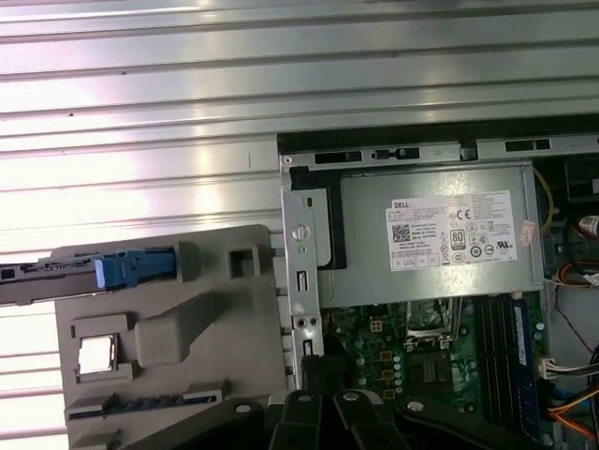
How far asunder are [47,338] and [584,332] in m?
0.552

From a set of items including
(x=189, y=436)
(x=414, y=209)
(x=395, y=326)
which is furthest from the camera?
(x=395, y=326)

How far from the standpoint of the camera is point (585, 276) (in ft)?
1.006

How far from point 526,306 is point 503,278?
144 millimetres

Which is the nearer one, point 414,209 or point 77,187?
point 414,209

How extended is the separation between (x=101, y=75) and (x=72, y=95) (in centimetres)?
3.6

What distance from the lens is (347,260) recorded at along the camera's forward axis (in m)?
0.220

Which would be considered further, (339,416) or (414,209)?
(414,209)

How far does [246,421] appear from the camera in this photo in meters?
0.105

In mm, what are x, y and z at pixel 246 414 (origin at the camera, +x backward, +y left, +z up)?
(-106, 14, -53)

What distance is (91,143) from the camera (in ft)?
1.250

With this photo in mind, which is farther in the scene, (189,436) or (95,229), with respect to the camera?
(95,229)

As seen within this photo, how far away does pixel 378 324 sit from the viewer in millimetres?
349

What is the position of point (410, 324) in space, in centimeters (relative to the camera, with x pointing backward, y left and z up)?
(-35.8, -10.9, -9.2)

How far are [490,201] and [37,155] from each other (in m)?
0.420

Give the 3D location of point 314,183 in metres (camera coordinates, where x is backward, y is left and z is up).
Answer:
(-0.211, -0.009, 0.026)

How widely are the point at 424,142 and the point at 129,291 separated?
0.303 metres

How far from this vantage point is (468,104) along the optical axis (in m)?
0.392

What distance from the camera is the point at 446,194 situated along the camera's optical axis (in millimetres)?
223

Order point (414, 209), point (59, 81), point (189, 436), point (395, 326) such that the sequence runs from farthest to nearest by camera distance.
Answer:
point (59, 81), point (395, 326), point (414, 209), point (189, 436)

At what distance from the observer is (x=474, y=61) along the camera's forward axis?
0.394 metres

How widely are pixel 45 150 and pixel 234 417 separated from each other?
0.391m

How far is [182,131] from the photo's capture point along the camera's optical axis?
38.3 cm
